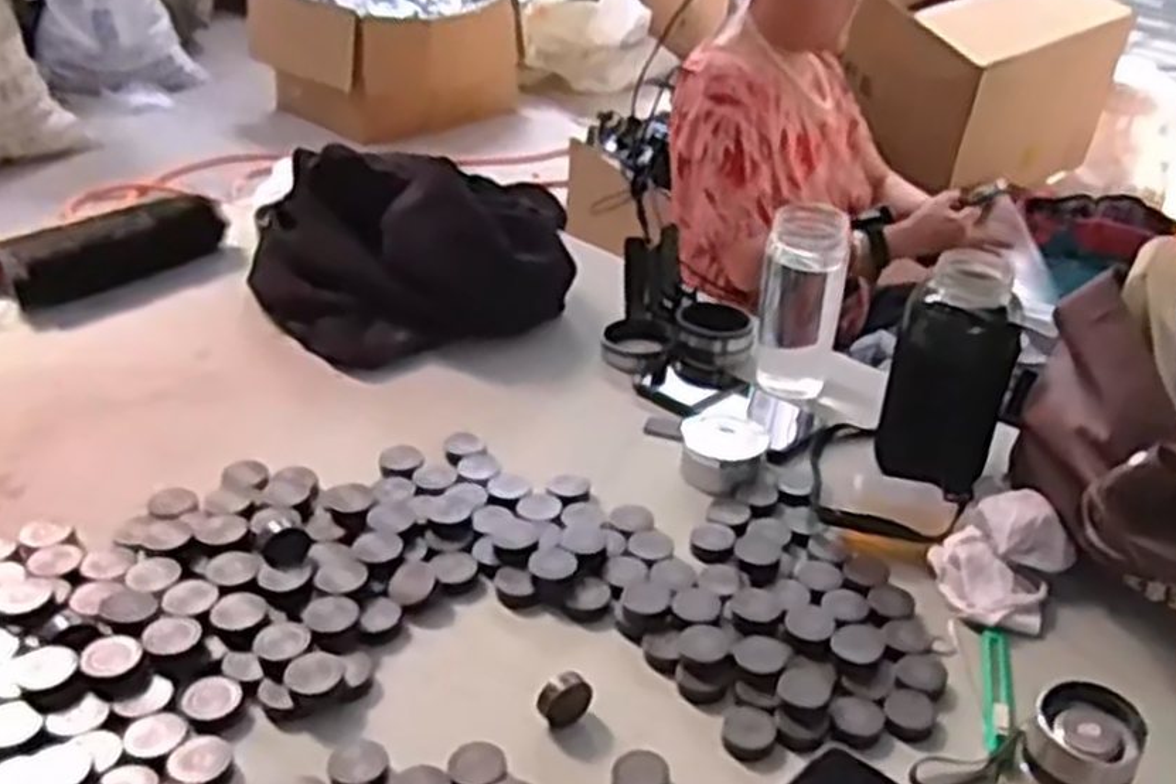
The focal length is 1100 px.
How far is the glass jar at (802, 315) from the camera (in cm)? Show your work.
Edge pixels: (815, 205), (787, 399)
True size ≈ 16.8 cm
Size in the image = sqrt((815 - 787)^2 + (399 - 205)^2) = 196 px
Depth = focal length * true size / size in the image = 1100 * 16.8 / 196 = 94.3 cm
